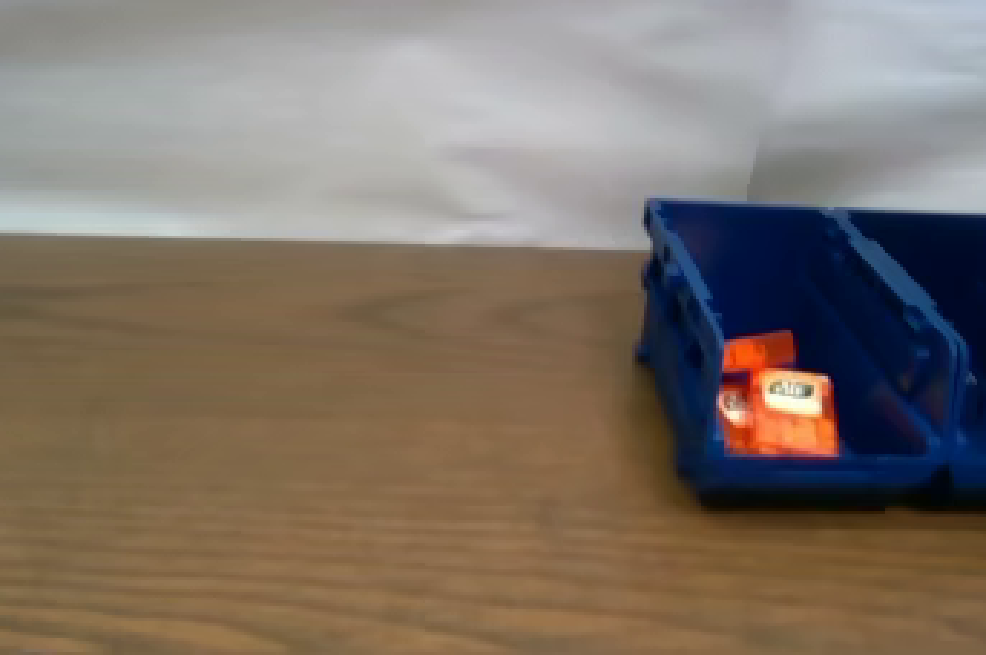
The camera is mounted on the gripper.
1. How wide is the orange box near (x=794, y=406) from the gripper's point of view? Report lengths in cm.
3.4 cm.
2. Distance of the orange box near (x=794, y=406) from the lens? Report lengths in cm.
40.9 cm.
